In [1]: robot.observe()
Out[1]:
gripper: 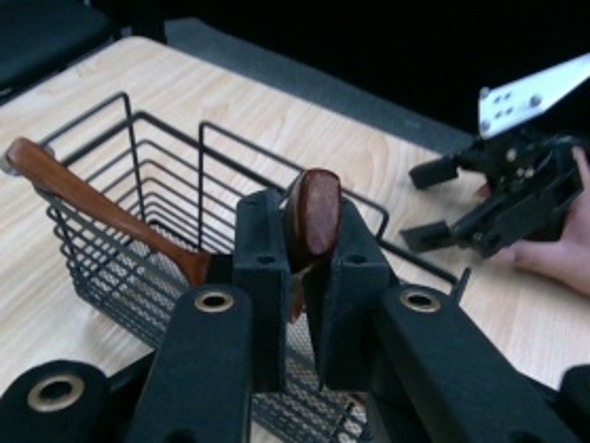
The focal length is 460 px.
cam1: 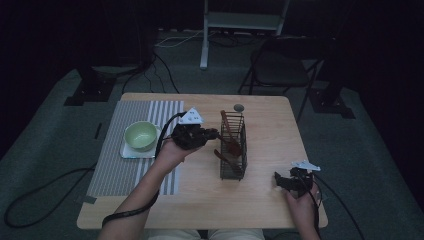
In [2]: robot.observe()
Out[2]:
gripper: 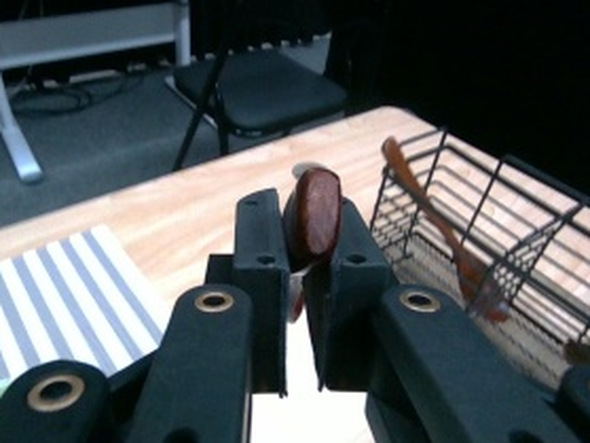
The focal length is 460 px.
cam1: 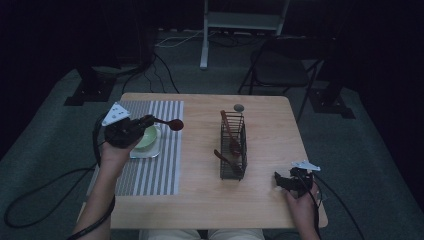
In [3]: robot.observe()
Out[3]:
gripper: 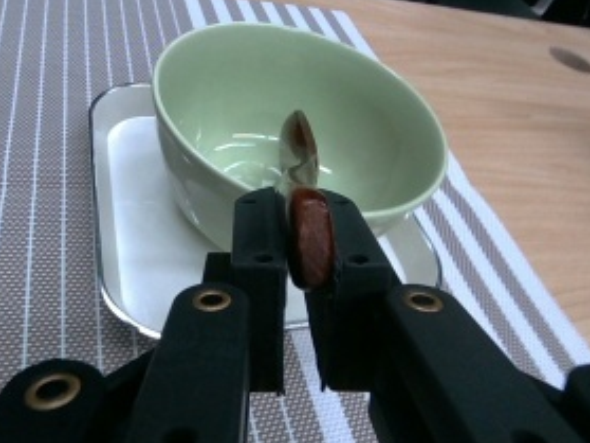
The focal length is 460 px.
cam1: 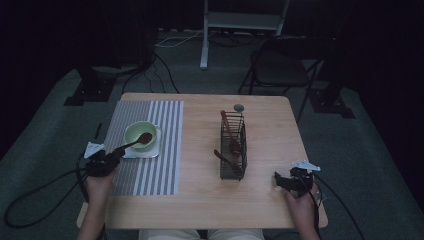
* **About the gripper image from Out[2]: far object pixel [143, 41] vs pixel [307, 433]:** Pixel [143, 41]
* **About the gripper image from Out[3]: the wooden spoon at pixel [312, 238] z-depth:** 8.4 centimeters
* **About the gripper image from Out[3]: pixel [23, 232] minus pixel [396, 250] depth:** -5.7 centimeters
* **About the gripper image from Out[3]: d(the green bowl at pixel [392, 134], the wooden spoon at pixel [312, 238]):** 14.8 centimeters
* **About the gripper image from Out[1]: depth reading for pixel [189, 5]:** 170.8 centimeters
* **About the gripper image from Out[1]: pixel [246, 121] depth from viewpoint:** 49.1 centimeters
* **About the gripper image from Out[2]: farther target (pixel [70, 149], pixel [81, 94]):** Pixel [81, 94]
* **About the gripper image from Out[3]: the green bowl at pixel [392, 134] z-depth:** 21.9 centimeters
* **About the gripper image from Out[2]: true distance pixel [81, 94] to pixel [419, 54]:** 145.5 centimeters
